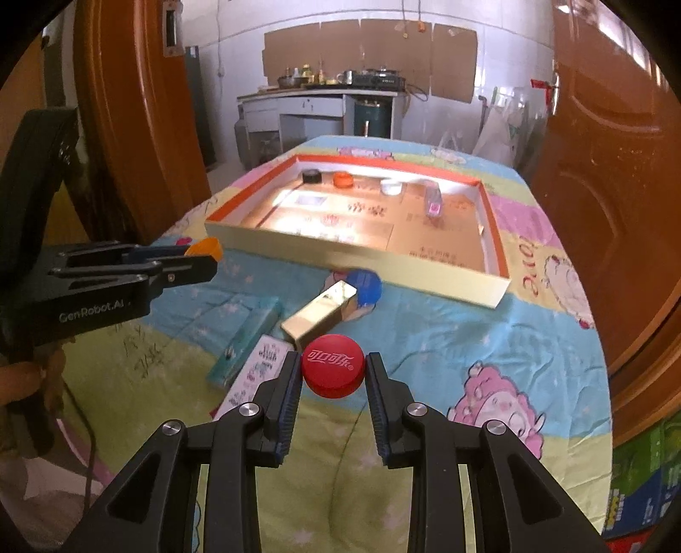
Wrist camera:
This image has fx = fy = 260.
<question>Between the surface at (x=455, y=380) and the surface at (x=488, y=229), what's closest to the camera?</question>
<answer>the surface at (x=455, y=380)</answer>
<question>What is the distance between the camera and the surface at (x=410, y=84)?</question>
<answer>about 1.476 meters</answer>
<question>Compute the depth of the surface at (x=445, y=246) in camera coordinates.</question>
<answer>about 0.255 meters</answer>
